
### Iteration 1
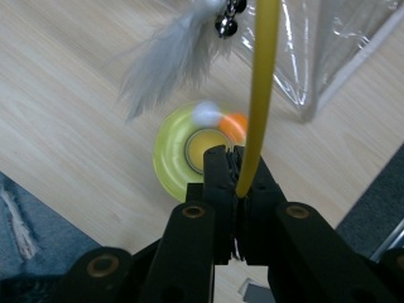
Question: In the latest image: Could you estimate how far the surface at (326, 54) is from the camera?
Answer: 286 millimetres


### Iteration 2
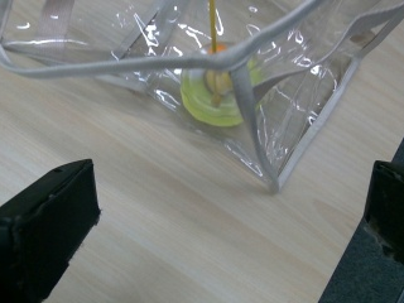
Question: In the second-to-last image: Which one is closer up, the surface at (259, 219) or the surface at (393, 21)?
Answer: the surface at (259, 219)

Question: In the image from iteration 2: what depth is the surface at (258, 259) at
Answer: 301 millimetres

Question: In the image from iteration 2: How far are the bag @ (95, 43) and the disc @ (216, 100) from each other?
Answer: 163 millimetres

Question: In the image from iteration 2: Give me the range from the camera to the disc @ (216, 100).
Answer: 300 millimetres

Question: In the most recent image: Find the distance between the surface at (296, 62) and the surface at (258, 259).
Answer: 238 millimetres

